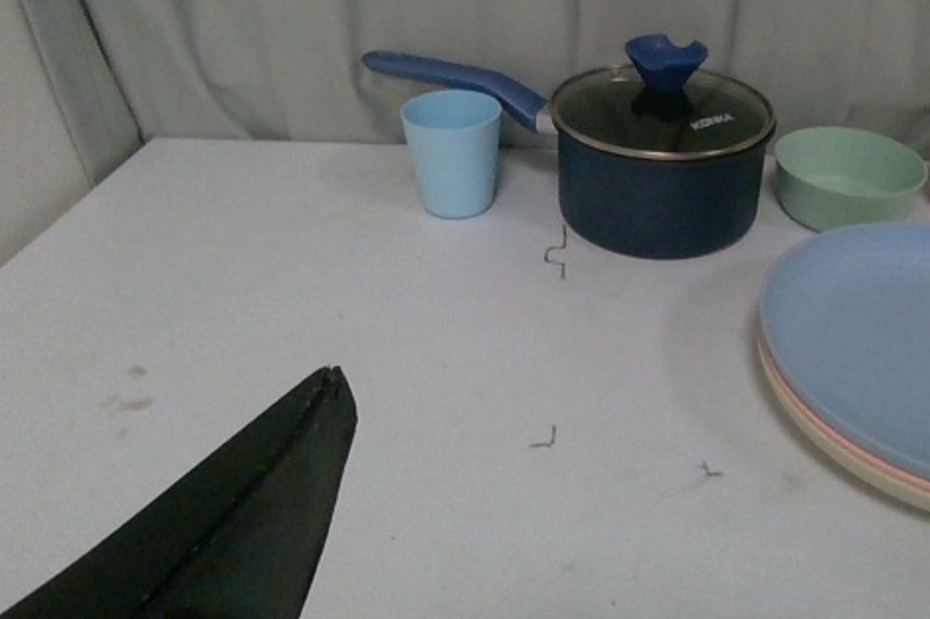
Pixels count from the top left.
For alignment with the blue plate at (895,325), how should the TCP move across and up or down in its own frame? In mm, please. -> 190 right, then 247 down
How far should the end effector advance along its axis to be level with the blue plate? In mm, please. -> 322
